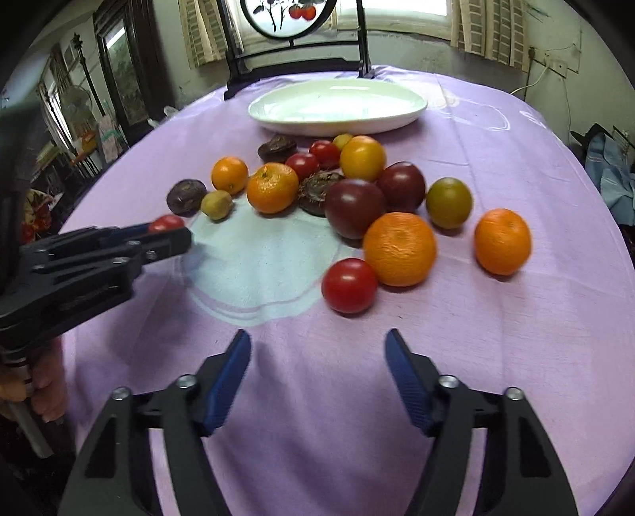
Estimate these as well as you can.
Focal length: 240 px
Q1. Figure out the depth difference between the spot at pixel (363,95) and the closer large orange at pixel (400,248)
A1. Something like 21.2 cm.

Q2. whats closer to the camera the spot at pixel (206,237) or the spot at pixel (374,434)
A2. It's the spot at pixel (374,434).

Q3. I'm wondering how far the large orange at pixel (400,248) is from the spot at pixel (363,95).
A3. About 36.1 cm apart.

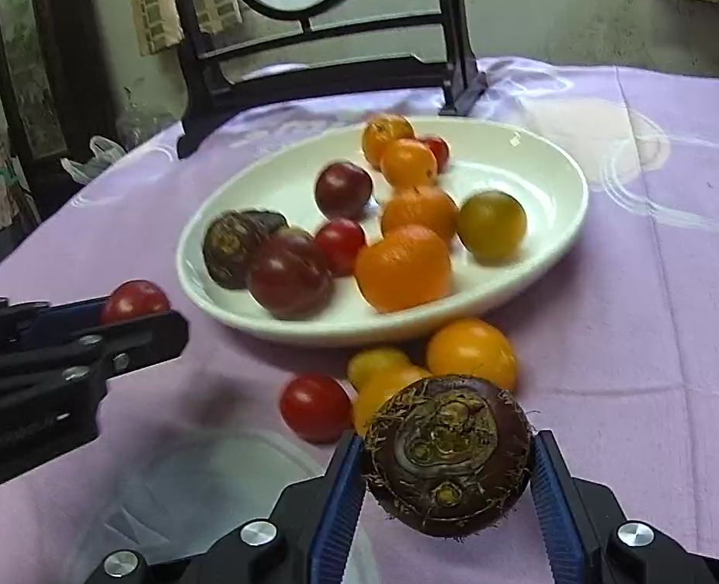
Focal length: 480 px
Q4. Figure out the depth difference between the spot at pixel (628,27) and the closer spot at pixel (621,73)
A4. Something like 35.4 cm.

Q5. whats closer to the camera the spot at pixel (396,491) or the spot at pixel (72,147)
A5. It's the spot at pixel (396,491).

Q6. I'm wondering how far the spot at pixel (480,231) is from the spot at pixel (628,27).
A6. About 93.3 cm apart.

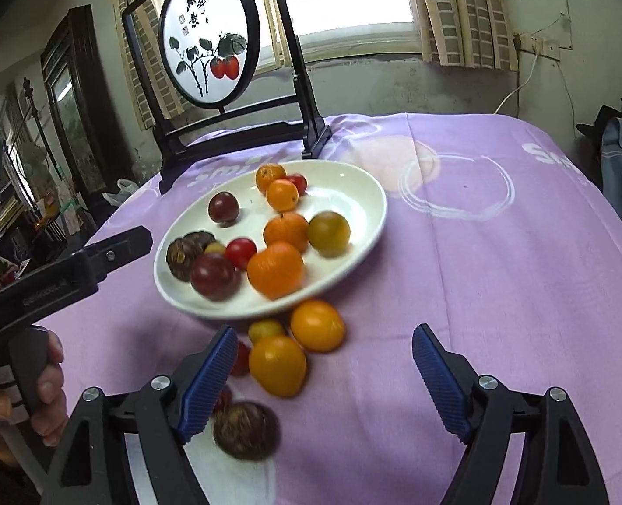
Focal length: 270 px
Q7. Figure out the depth difference between the round painted screen at pixel (209,47) and the closer white plate at pixel (360,204)
A7. Something like 6.4 cm.

Q8. whats closer to the camera the spot at pixel (103,271) or the brown fruit at pixel (246,429)
A8. It's the spot at pixel (103,271).

Q9. I'm wondering how far the brown fruit at pixel (246,429) is from the white plate at pixel (360,204).
A9. About 23.7 cm apart.

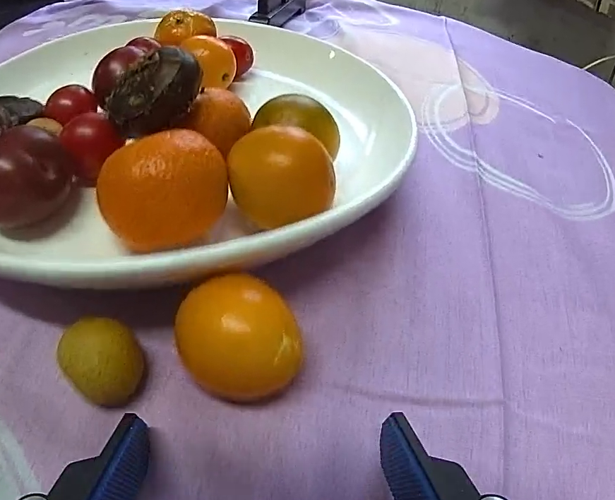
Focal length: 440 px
Q10. Figure out the depth difference between the white plate at pixel (375,110) and the closer spot at pixel (61,253)
A10. Something like 7.9 cm.

Q11. whats closer to the camera the spot at pixel (449,384) or the orange fruit at pixel (238,336)
A11. It's the orange fruit at pixel (238,336).

Q12. I'm wondering how far the white plate at pixel (375,110) is from the small yellow-green fruit at pixel (100,359).
A12. About 18.2 cm apart.

